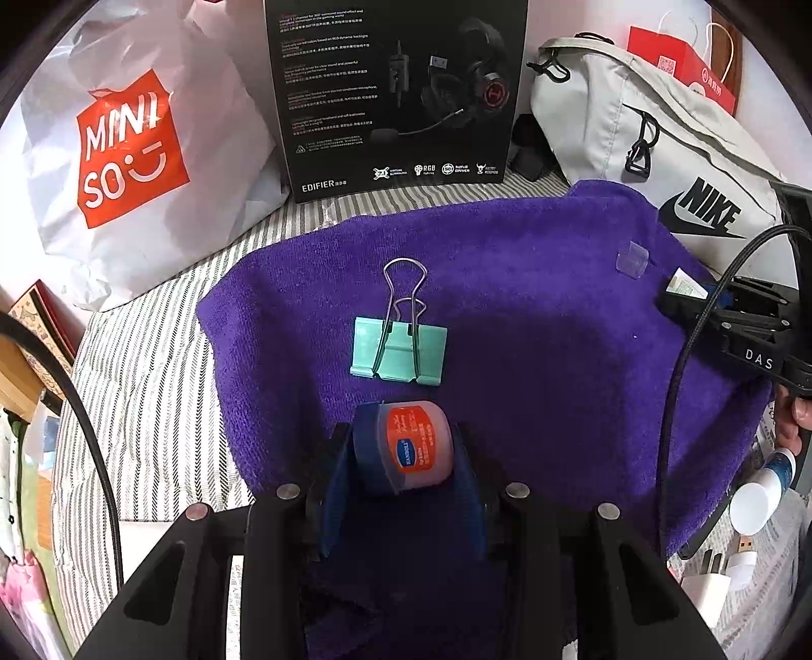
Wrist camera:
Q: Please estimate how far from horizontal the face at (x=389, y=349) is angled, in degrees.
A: Roughly 45 degrees.
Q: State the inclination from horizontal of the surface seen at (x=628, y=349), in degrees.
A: Roughly 1 degree.
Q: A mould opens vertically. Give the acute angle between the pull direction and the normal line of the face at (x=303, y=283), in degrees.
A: Roughly 39 degrees.
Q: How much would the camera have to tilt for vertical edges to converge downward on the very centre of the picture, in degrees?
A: Roughly 38 degrees.
